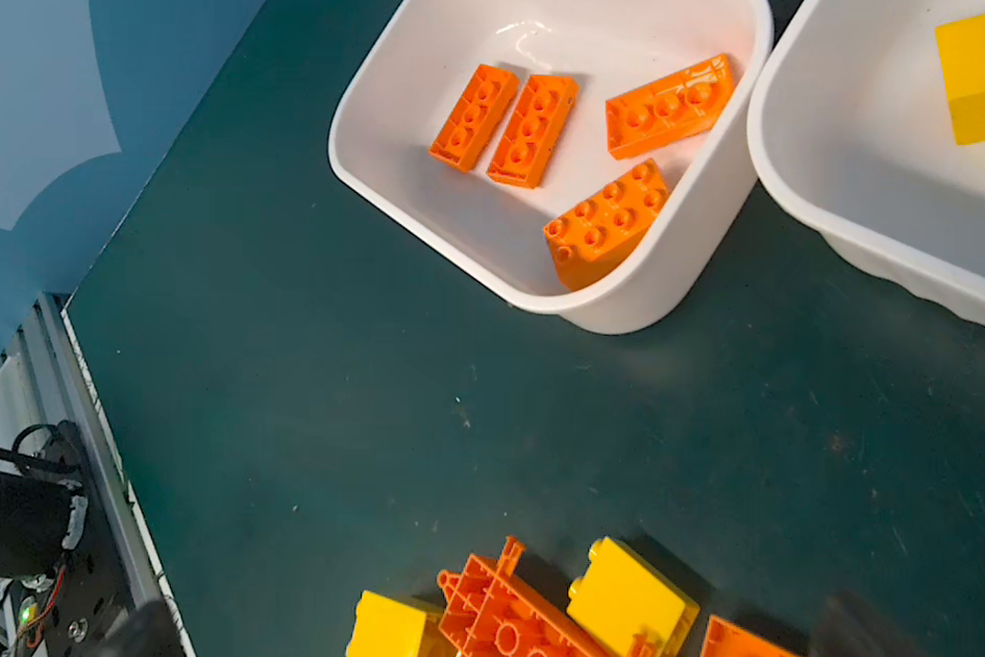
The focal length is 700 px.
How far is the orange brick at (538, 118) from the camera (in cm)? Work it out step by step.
True span ≈ 6.6 cm
Edge pixels: (510, 184), (557, 76)
Span in pixels = √((557 − 510)² + (184 − 76)²) = 118 px
Depth = focal length × true span / span in pixels = 700 × 6.6 / 118 = 39.2 cm
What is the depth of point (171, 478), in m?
0.488
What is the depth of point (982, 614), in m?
0.216
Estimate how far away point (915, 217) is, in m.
0.273
